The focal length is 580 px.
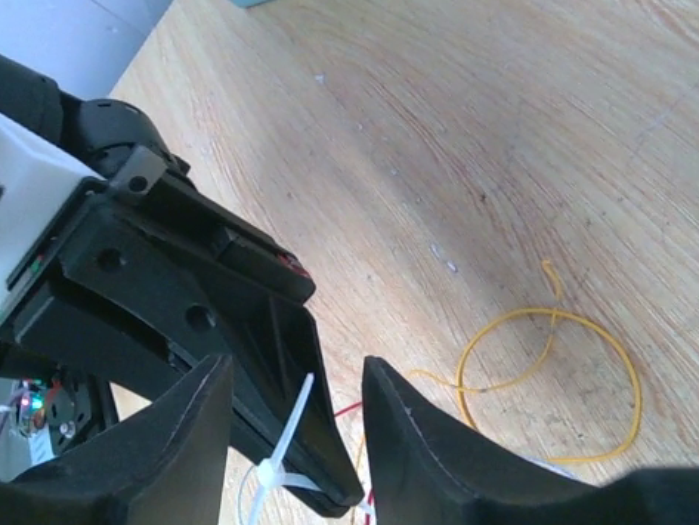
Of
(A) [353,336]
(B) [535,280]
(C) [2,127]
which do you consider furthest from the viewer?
(A) [353,336]

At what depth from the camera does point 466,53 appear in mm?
369

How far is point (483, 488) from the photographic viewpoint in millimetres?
68

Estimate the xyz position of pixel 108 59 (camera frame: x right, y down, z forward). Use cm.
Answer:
(-29.9, -25.1, 71.5)

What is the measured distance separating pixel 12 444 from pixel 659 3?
658 mm

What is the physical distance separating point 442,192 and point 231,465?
22.6 centimetres

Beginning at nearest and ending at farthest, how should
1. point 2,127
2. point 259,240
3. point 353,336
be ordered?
point 2,127 → point 259,240 → point 353,336

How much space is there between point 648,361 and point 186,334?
196 millimetres

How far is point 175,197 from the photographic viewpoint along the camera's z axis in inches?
7.77

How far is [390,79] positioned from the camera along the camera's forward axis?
403 mm

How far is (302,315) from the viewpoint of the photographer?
23.5cm

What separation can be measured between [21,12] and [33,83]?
51.3 centimetres

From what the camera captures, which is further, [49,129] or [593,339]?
[593,339]

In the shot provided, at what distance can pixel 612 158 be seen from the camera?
293 millimetres

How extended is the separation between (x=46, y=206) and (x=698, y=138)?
27.1cm

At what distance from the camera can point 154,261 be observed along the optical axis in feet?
0.574

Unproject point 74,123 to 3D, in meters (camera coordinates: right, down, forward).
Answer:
(-0.124, -0.063, 0.258)

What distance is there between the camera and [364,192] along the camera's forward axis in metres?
0.385

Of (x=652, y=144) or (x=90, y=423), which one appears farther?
(x=90, y=423)

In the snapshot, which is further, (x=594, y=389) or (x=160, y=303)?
(x=594, y=389)

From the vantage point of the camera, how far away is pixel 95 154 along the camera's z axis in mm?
241

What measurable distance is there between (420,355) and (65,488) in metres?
0.273

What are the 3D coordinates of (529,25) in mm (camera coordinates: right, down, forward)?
(103, -135, 347)
